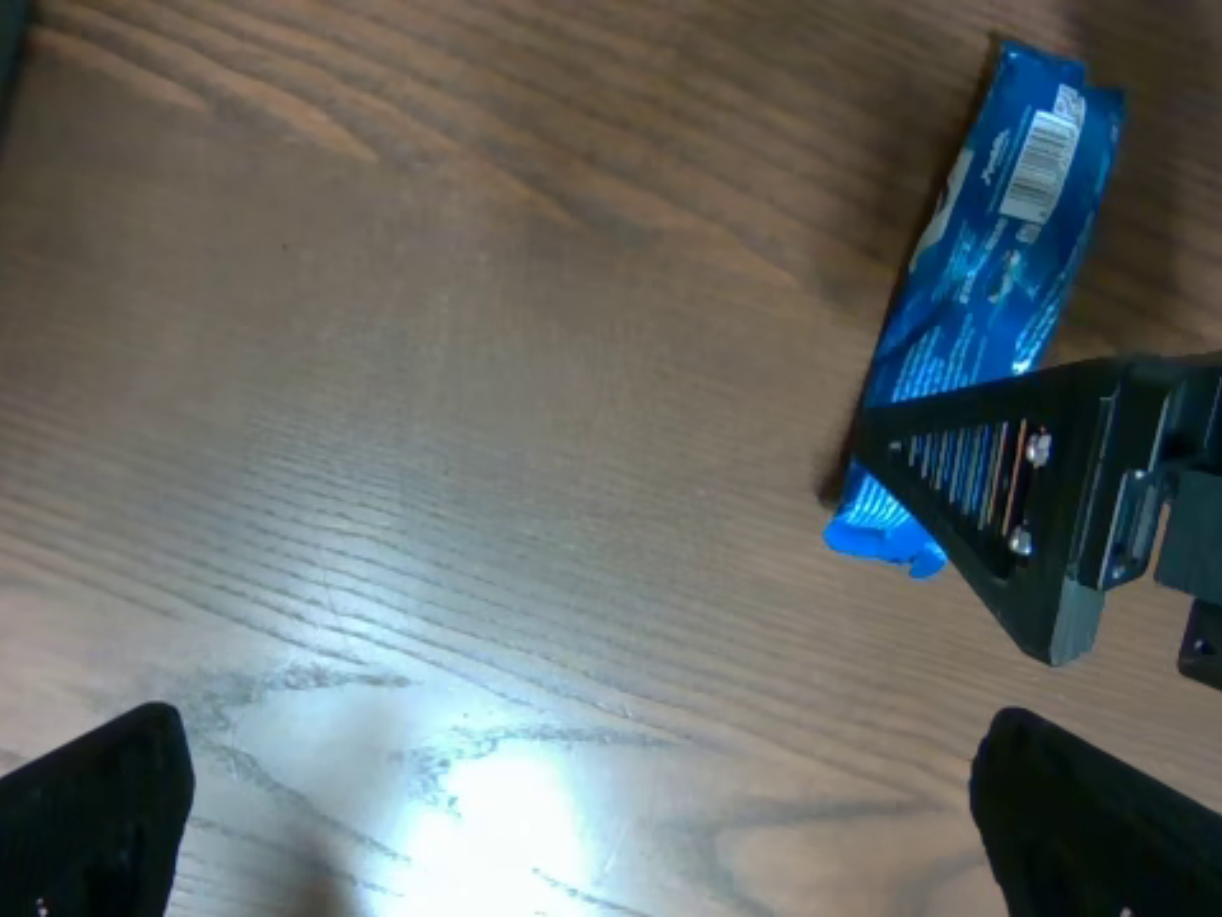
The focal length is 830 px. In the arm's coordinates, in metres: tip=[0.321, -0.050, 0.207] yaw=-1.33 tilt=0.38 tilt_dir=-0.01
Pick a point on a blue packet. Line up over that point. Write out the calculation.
Blue packet: pixel (1004, 243)
Where the gripper would land: (519, 499)
Offset right in the picture ≈ 0.171 m
Offset up in the picture ≈ 0.095 m
Picture right, in the arm's axes = (cos(yaw), sin(yaw)) = (cos(-1.33), sin(-1.33)) = (0.238, -0.971)
Picture up, in the arm's axes = (-sin(yaw), cos(yaw)) = (0.971, 0.238)
Move = offset right × picture right + offset up × picture up = 0.171 × (0.238, -0.971) + 0.095 × (0.971, 0.238) = (0.133, -0.143) m
New position = tip + move = (0.321, -0.050) + (0.133, -0.143) = (0.454, -0.193) m
Length of the move = √(0.133² + (-0.143)²) = 0.195 m
Lined up before moving (within 0.02 m)? 0.195 ≥ 0.02, so no
